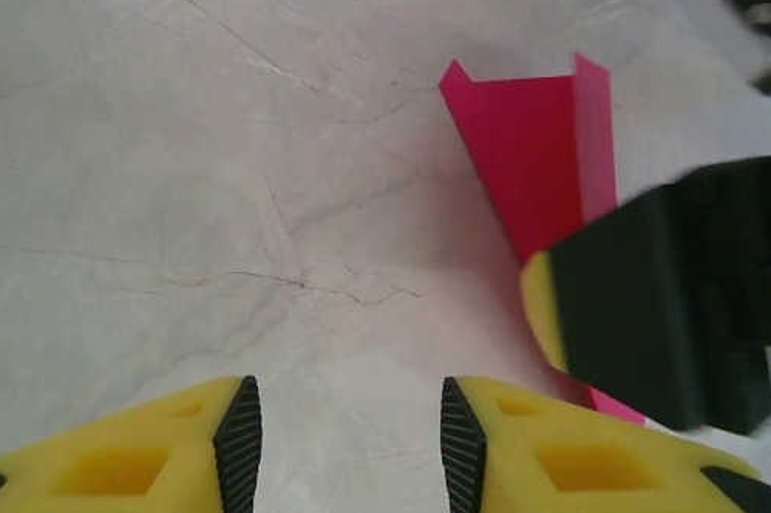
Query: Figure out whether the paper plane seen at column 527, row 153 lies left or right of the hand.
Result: Right
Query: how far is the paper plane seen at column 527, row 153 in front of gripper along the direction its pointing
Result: 18.0 centimetres
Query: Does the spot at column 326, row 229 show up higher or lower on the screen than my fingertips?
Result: Higher
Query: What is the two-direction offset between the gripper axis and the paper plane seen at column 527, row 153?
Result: Right: 8.1 centimetres; down: 3.6 centimetres
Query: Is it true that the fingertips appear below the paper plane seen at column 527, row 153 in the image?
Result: Yes
